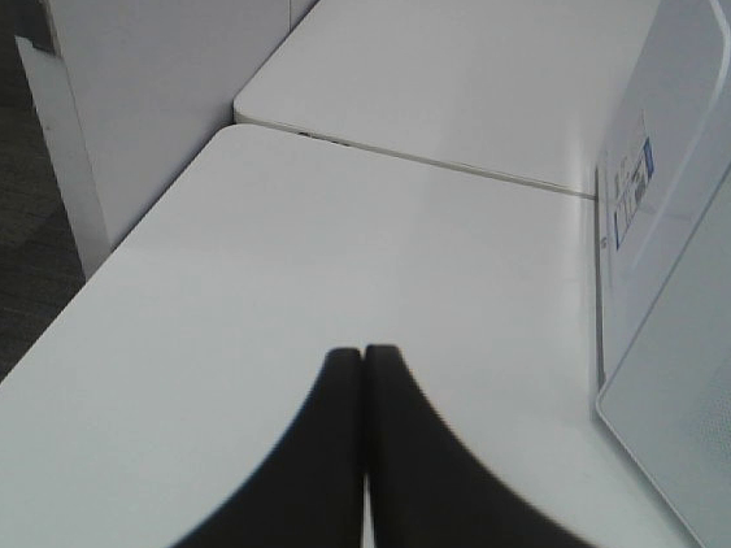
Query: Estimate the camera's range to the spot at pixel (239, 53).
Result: approximately 63.9 centimeters
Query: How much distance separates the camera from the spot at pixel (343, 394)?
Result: approximately 9.9 centimeters
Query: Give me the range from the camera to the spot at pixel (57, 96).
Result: approximately 39.4 centimeters
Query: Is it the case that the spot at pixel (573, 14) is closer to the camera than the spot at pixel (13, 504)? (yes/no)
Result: no
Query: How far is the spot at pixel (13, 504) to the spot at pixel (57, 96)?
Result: approximately 23.4 centimeters
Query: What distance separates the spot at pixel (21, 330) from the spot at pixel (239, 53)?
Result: approximately 103.3 centimeters
